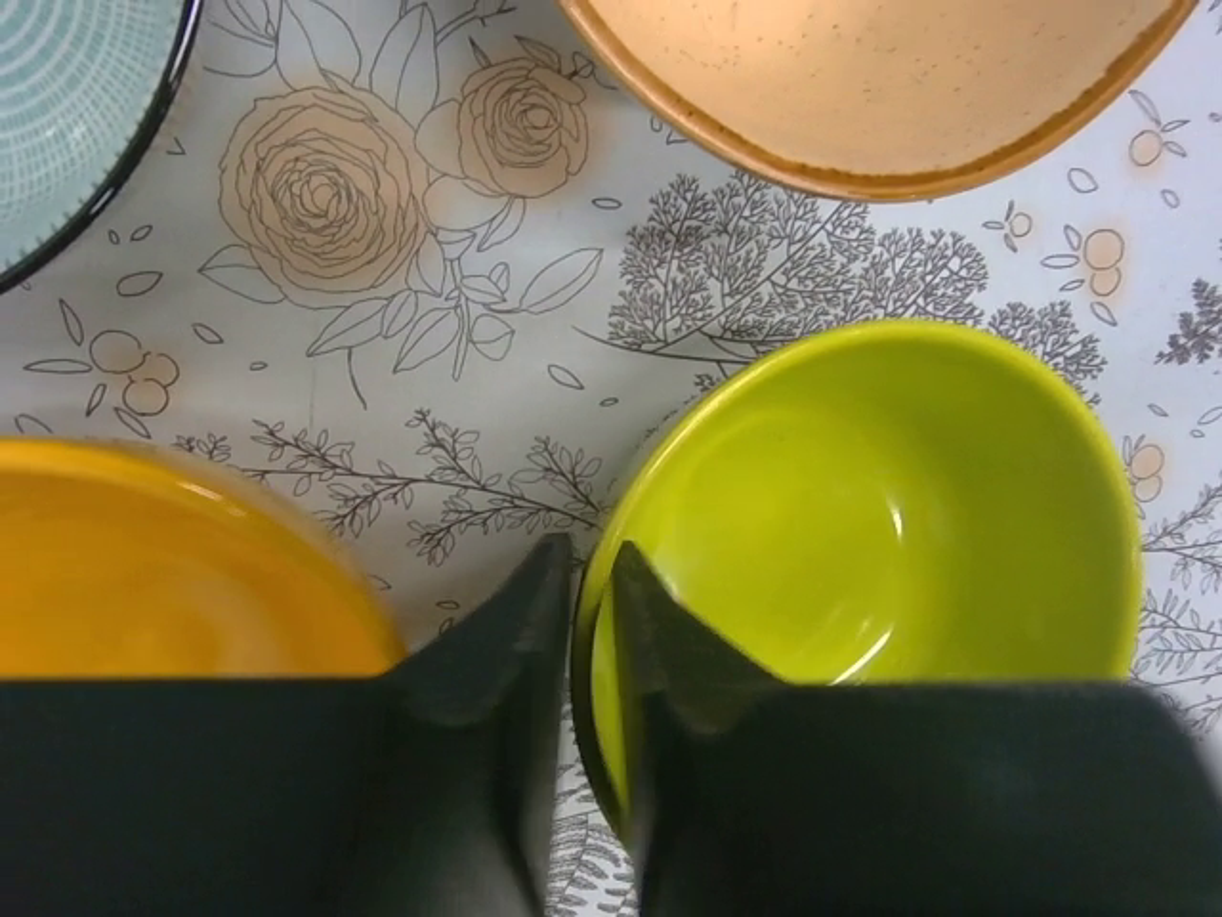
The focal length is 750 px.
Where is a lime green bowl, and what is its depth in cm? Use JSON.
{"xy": [892, 505], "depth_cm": 17.1}
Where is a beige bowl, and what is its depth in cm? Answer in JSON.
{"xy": [881, 100], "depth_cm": 11.5}
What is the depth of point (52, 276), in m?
0.140
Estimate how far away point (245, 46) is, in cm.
13.6
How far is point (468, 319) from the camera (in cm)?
15.6
